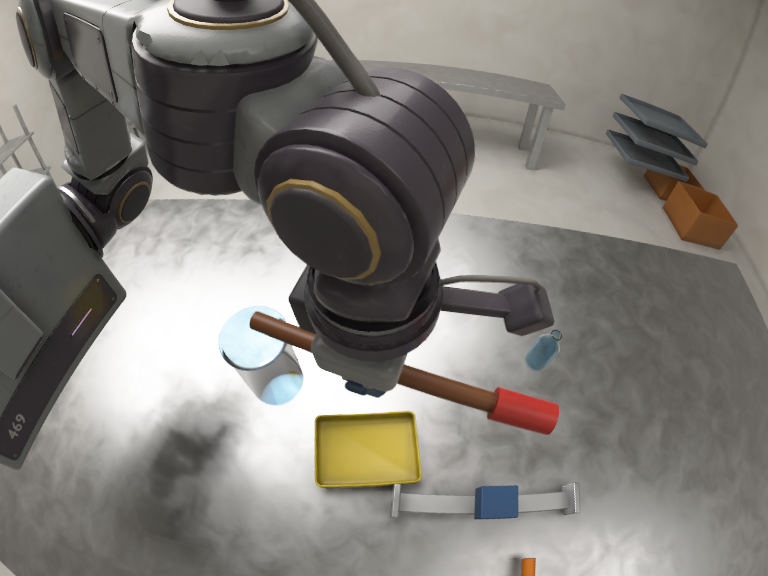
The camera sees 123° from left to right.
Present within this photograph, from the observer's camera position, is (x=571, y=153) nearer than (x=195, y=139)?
No

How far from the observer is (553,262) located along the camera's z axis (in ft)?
2.42

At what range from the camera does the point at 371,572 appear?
0.38m

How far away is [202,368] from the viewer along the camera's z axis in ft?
1.84

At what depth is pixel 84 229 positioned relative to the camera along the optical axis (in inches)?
11.63

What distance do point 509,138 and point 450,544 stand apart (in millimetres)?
3052

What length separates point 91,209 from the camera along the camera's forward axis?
1.012ft

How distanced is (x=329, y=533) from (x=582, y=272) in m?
0.71

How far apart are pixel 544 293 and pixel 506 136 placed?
3.09m

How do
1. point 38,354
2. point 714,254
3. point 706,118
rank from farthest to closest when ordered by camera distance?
1. point 706,118
2. point 714,254
3. point 38,354

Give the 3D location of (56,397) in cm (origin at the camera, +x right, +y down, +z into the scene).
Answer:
(-40.3, 13.5, 29.5)

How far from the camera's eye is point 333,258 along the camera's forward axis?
0.10 metres

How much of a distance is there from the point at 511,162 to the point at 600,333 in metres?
2.24

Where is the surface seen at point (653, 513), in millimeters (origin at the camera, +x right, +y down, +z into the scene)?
(459, 384, 401)

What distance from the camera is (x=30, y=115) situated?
1.70 meters

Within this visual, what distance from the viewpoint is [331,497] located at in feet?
1.47

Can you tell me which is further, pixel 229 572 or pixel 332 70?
pixel 229 572

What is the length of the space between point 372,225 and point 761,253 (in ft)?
12.53

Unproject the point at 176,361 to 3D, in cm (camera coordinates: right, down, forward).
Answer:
(-37.5, 13.3, 56.4)

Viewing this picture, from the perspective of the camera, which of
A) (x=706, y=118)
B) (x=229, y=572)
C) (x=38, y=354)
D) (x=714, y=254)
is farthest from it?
(x=706, y=118)

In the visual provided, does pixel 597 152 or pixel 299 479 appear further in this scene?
pixel 597 152

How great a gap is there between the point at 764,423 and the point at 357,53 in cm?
337.6

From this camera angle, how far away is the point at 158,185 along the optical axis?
2.29m
